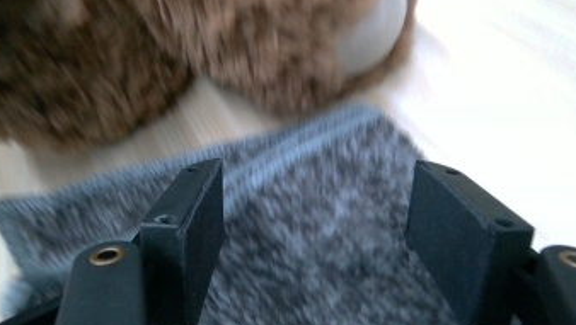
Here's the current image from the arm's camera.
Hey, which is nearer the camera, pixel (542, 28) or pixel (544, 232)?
Pixel (544, 232)

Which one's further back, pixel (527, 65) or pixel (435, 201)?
Pixel (527, 65)

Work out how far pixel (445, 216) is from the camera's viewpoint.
84 millimeters

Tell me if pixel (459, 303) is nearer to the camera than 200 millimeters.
Yes

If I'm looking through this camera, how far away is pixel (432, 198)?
90 millimeters

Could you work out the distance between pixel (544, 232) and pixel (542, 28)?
98 millimeters

